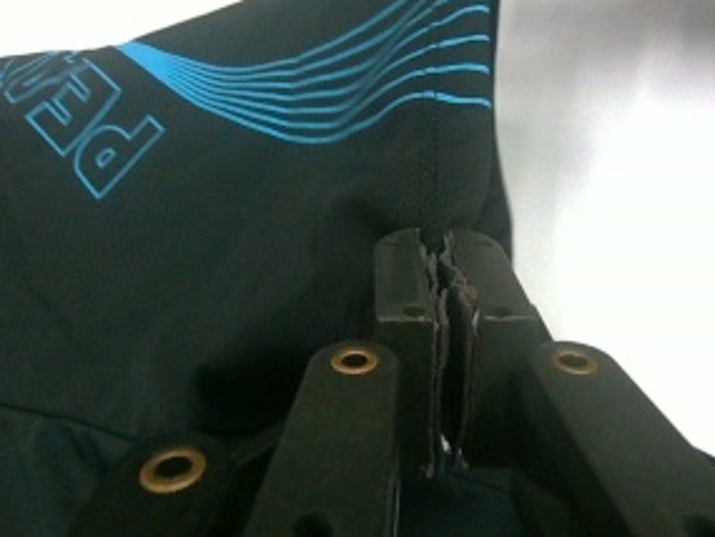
Q: Taking point x=605, y=530 as the closer one, how much farther is point x=357, y=154?
(a) 152 mm
(b) 76 mm
(c) 301 mm
(d) 599 mm
A: (a)
Q: Is point x=189, y=360 nearer to the camera than point x=334, y=387, or the other way round?
(a) point x=189, y=360
(b) point x=334, y=387
A: (b)
Q: Please estimate how far point x=653, y=161 lies from the black fabric near x=227, y=269.
(a) 301 mm
(b) 170 mm
A: (b)
Q: In this picture, how far from the camera is the black fabric near x=227, y=269?
(a) 331 mm
(b) 202 mm
(c) 76 mm
(d) 124 mm
A: (b)
Q: how far point x=543, y=146 from point x=334, y=387
(a) 1163 mm
(b) 626 mm
(c) 181 mm
(d) 337 mm
A: (c)
Q: If I'm looking through this camera, how far away is point x=653, y=161?
(a) 2154 mm
(b) 455 mm
(c) 209 mm
(d) 990 mm
A: (c)
Q: How far away from the viewer does point x=543, y=146 sit?
(a) 363 mm
(b) 219 mm
A: (b)
